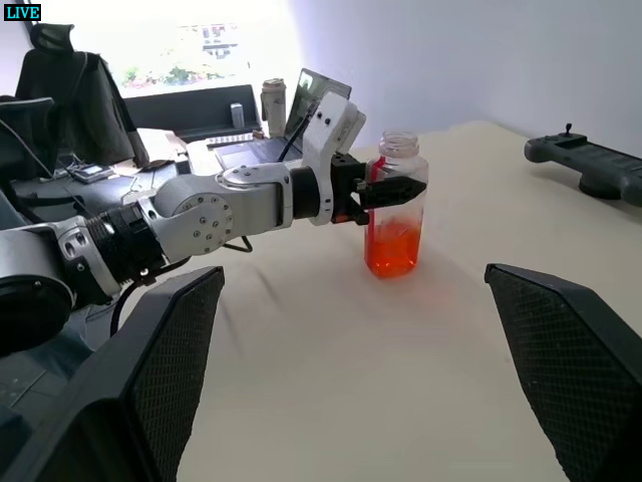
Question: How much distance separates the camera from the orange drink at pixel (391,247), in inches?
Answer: 16.6 in

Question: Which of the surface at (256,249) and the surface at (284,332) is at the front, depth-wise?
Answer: The surface at (284,332)

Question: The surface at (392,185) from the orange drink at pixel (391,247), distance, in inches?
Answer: 2.9 in

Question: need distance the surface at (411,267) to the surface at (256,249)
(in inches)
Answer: 7.5 in

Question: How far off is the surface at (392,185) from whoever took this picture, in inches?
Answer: 14.9 in

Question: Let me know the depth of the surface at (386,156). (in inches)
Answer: 14.6 in

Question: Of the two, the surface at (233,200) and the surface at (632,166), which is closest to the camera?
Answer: The surface at (233,200)

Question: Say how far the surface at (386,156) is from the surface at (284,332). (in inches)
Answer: 7.6 in

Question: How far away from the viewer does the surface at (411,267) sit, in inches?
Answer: 17.5 in

